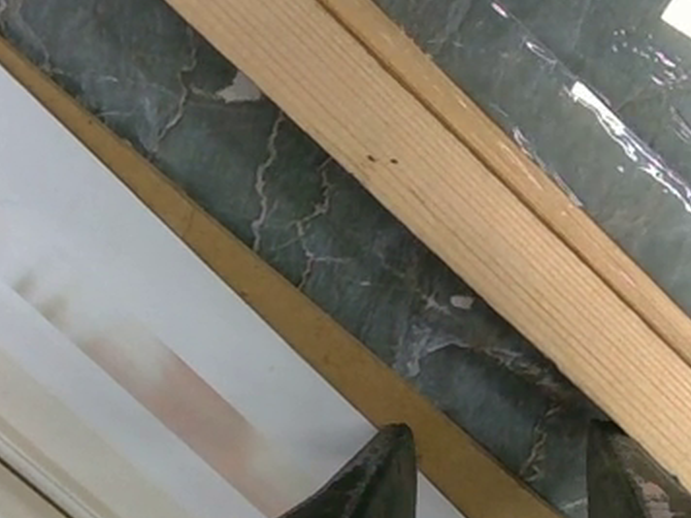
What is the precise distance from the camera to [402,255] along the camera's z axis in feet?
0.483

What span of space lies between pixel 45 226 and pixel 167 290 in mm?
22

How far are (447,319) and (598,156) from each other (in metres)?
0.038

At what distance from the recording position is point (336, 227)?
0.486 ft

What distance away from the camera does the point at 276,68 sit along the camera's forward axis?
13.7 cm

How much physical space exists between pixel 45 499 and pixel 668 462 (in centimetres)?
11.5

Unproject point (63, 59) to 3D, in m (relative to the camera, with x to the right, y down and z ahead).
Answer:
(-0.045, -0.032, 0.151)

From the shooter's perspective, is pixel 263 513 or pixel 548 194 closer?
pixel 548 194

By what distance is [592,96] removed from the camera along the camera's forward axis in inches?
5.33

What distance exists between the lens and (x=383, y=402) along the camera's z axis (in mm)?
152

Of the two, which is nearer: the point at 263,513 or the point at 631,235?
the point at 631,235

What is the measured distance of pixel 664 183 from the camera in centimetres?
13.6

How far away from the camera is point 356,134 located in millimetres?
135

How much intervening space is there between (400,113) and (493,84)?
0.017 meters

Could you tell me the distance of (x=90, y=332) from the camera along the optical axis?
0.157 meters

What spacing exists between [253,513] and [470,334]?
0.175ft

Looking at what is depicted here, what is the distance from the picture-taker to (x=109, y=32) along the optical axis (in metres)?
0.149

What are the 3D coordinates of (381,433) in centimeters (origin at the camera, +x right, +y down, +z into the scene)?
(0.6, 2.8, 13.2)

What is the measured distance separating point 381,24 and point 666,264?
0.062 metres

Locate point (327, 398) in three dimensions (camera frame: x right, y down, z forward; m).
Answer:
(-0.003, 0.025, 0.152)
